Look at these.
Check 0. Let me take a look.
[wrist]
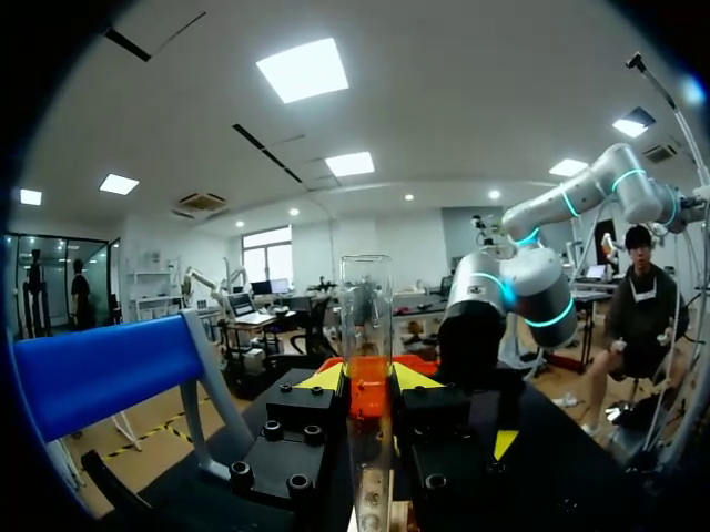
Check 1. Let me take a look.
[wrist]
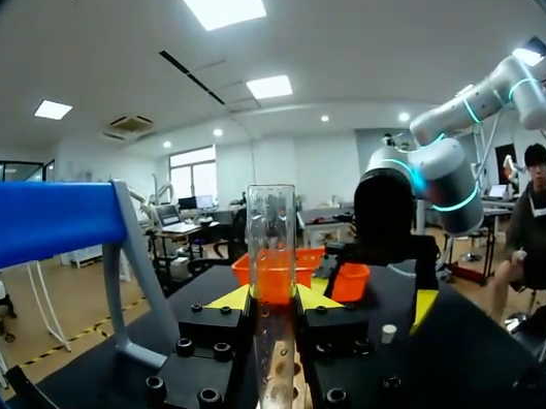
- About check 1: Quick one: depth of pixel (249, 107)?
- Around 3.74 meters.
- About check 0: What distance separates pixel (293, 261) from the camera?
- The depth is 5.59 meters.
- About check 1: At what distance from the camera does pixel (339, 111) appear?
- Around 3.86 meters.
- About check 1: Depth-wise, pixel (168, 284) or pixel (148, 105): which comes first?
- That would be pixel (168, 284).
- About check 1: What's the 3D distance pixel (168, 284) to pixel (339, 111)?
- Best guess: 4.03 meters.
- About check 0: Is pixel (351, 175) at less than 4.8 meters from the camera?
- yes
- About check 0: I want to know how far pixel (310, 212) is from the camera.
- Maybe 4.80 meters.
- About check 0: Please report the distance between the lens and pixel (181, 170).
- Estimated at 2.11 meters.
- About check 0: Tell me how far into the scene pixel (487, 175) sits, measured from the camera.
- Maybe 3.51 meters.
